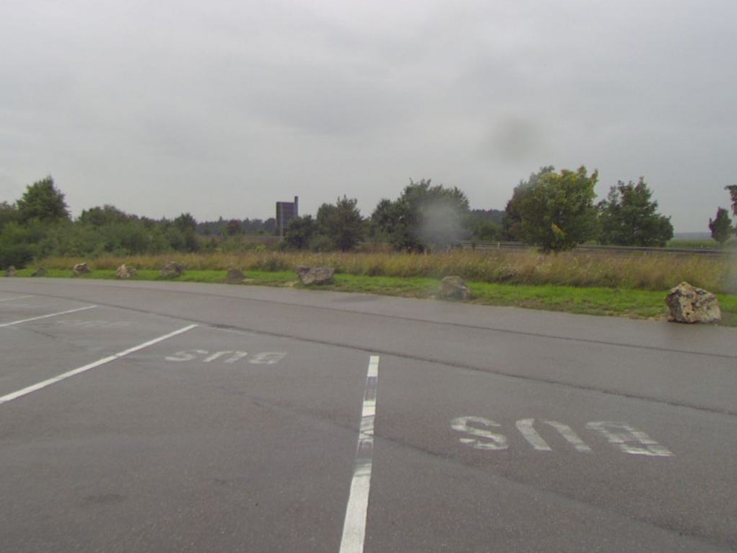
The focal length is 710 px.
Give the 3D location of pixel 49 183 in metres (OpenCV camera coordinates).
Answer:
(-35.73, -9.95, 76.50)

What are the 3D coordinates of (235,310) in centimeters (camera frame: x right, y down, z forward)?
(-299, 72, 1575)

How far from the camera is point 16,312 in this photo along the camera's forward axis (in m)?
15.0

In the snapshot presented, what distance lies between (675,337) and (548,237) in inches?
1445

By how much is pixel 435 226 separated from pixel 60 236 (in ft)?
112

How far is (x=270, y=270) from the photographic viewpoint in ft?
91.8

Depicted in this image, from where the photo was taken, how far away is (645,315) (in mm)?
14057

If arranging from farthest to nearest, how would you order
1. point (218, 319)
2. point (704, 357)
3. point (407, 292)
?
1. point (407, 292)
2. point (218, 319)
3. point (704, 357)

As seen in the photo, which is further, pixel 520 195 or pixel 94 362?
pixel 520 195

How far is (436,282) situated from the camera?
2008 centimetres

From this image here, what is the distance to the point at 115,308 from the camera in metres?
16.0

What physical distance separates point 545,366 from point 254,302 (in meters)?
9.59

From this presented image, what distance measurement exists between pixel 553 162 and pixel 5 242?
50.2m

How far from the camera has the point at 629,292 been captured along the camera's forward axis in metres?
16.3

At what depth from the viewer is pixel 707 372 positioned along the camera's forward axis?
345 inches

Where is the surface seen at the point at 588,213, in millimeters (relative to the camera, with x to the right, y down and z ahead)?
(13290, -3716, 44833)

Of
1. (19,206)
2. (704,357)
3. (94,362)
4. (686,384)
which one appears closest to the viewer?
(686,384)

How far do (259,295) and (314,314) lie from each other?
476 centimetres

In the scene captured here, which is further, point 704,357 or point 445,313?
point 445,313

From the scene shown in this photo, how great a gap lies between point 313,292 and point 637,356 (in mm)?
10887

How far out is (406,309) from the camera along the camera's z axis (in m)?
15.4

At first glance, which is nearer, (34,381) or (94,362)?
(34,381)

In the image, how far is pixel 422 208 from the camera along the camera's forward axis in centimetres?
6530
